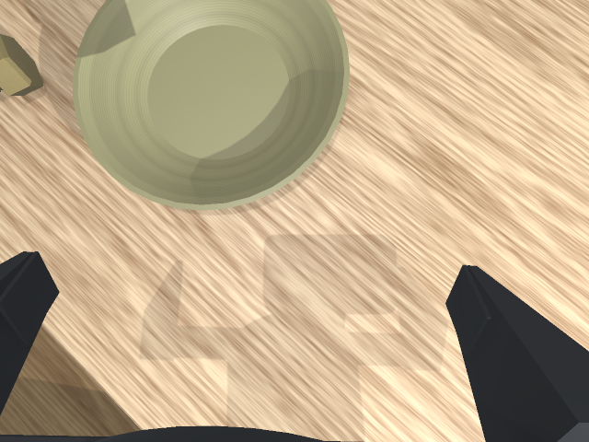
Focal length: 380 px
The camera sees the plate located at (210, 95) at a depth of 9.1 inches.
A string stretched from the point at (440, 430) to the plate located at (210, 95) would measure 8.9 inches.
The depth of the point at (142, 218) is 8.9 inches.
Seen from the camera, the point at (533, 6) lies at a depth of 9.2 inches.
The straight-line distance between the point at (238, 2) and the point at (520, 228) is 8.3 inches.
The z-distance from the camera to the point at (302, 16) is 8.7 inches.
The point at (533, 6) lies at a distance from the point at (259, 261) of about 8.9 inches.
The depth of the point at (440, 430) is 7.9 inches.
